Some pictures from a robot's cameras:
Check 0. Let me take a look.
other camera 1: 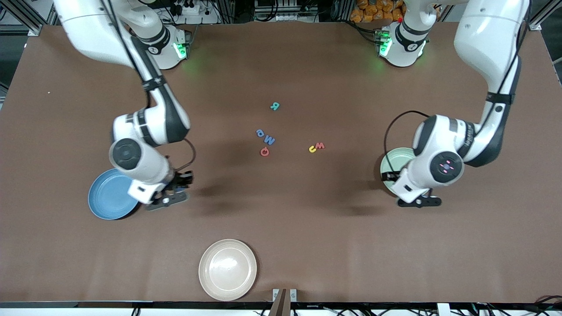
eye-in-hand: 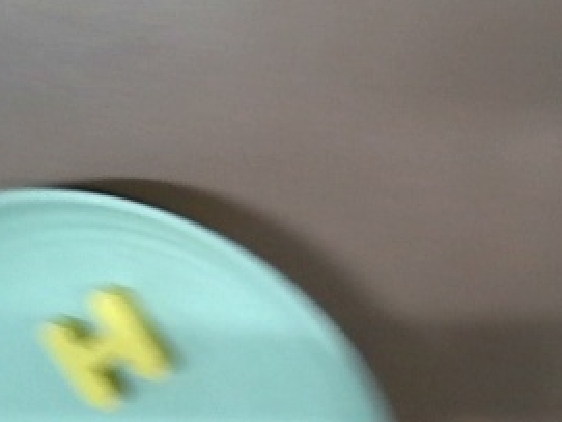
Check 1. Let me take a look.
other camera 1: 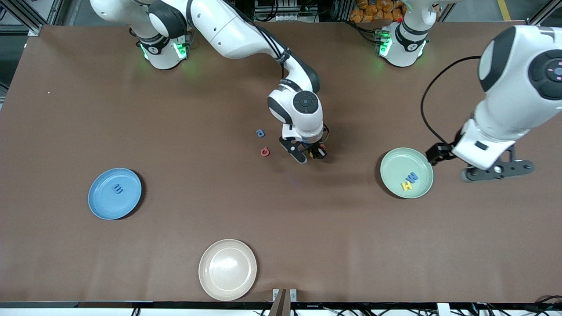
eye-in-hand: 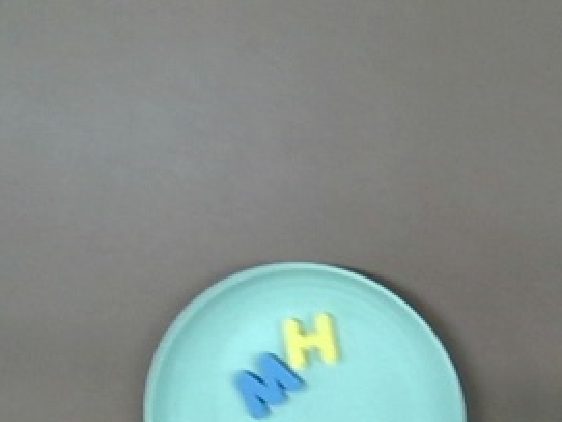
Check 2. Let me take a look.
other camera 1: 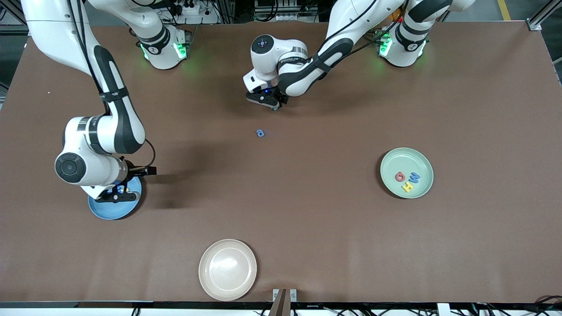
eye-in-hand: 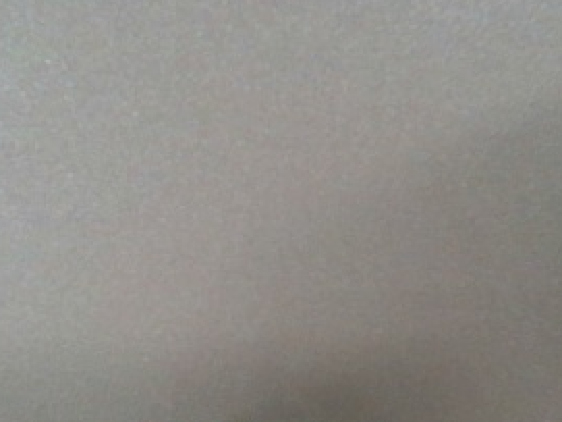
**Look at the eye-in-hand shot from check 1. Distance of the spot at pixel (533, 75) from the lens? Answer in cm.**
The camera is separated from the spot at pixel (533, 75) by 48.5 centimeters.

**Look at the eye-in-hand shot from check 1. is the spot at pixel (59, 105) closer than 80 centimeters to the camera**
yes

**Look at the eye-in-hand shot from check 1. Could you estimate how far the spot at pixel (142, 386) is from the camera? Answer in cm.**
The z-distance from the camera to the spot at pixel (142, 386) is 53.1 centimeters.

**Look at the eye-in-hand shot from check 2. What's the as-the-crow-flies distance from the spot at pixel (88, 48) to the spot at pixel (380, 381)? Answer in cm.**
The spot at pixel (88, 48) and the spot at pixel (380, 381) are 8.3 centimeters apart.

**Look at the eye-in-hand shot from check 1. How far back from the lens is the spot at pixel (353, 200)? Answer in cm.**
The camera sees the spot at pixel (353, 200) at a depth of 50.5 centimeters.

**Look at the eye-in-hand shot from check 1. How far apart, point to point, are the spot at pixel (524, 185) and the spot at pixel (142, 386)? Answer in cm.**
In the real scene, the spot at pixel (524, 185) and the spot at pixel (142, 386) are separated by 27.7 centimeters, point to point.

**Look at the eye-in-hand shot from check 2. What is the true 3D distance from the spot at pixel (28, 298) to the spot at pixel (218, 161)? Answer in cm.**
A straight line from the spot at pixel (28, 298) to the spot at pixel (218, 161) would be 4.6 centimeters long.

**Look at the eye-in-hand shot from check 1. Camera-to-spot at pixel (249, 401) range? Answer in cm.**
Relative to the camera, the spot at pixel (249, 401) sits at a depth of 50.8 centimeters.

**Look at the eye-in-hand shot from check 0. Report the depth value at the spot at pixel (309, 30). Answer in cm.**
The distance between the camera and the spot at pixel (309, 30) comes out to 23.2 centimeters.

